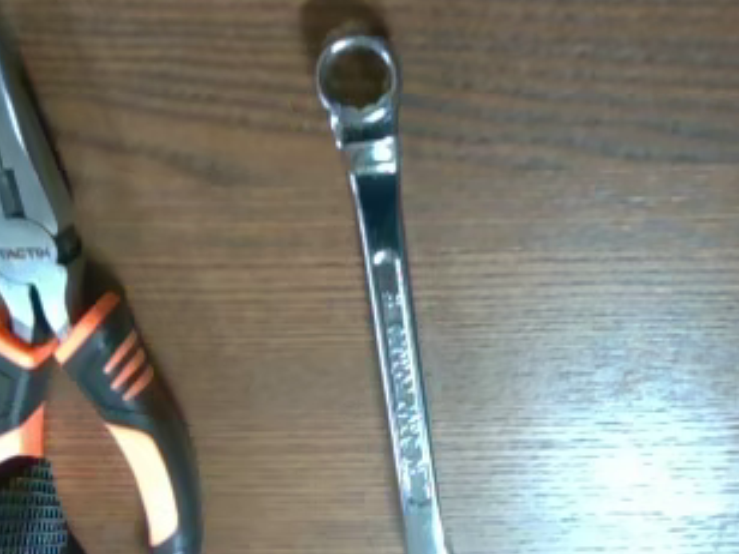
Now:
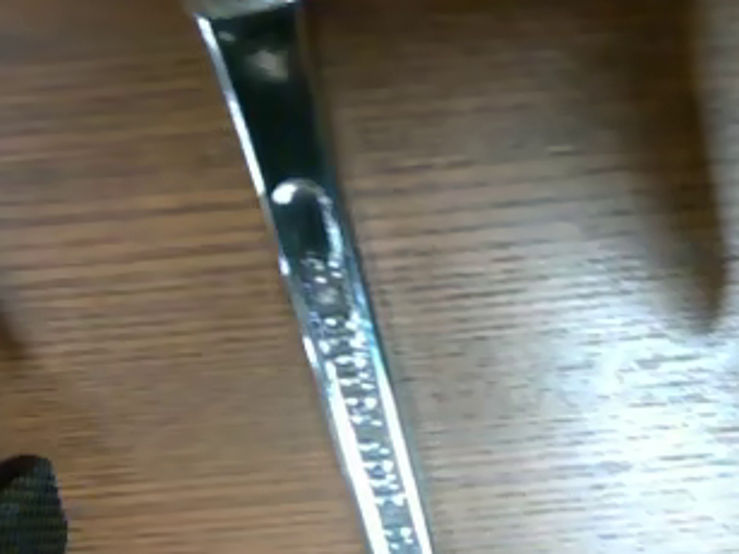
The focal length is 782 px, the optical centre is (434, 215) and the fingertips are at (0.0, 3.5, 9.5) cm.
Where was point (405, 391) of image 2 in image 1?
[426, 383]
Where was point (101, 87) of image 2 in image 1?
[292, 201]
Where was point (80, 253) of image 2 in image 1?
[262, 285]
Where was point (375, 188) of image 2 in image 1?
[421, 261]
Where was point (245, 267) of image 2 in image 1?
[349, 299]
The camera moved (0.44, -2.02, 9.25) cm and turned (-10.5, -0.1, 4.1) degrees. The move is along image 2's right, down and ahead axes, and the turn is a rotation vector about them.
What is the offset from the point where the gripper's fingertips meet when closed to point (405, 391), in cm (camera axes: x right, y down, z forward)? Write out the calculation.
Same point in image 1: (426, 383)
Lens distortion: small
With the camera's turn undone = (426, 383) rotated by (10.5, 0.1, -4.1) degrees = (434, 237)
Disparity in y = 237 - 391 = -154 px
Pixels from centre = 237 - 215 = 22 px
Depth = (focal length * move down - pixels from centre * move ahead) / disparity = (782 * (-2.02) - 22 * 9.25) / (-154) = (-1579.64 - 203.5) / (-154) = -1783.14 / (-154) = 11.6 cm
Right of the camera = (x - centre x) * depth / focal length = (405 - 434) * 11.6 / 782 = -0.4 cm
Down from the camera = (y - centre y) * depth / focal length = (391 - 215) * 11.6 / 782 = 2.6 cm
From the fingertips = (right, down, depth) - fingertips = (-0.4, 2.6, 11.6) - (0.0, 3.5, 9.5) = (-0.4, -0.9, 2.1) cm
Between the fingers? no
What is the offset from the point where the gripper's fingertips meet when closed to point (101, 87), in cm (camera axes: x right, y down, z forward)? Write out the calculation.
Same point in image 1: (292, 201)
Lens distortion: small
With the camera's turn undone = (292, 201) rotated by (10.5, 0.1, -4.1) degrees = (285, 66)
Disparity in x = 285 - 101 = 184 px
Pixels from centre = 285 - 434 = -149 px
Depth = (focal length * move right - pixels from centre * move ahead) / disparity = (782 * 0.44 - (-149) * 9.25) / 184 = (344.08 - (-1378.25)) / 184 = 1722.33 / 184 = 9.4 cm
Right of the camera = (x - centre x) * depth / focal length = (101 - 434) * 9.4 / 782 = -4.0 cm
Down from the camera = (y - centre y) * depth / focal length = (87 - 215) * 9.4 / 782 = -1.5 cm
From the fingertips = (right, down, depth) - fingertips = (-4.0, -1.5, 9.4) - (0.0, 3.5, 9.5) = (-4.0, -5.0, -0.1) cm
Between the fingers? no
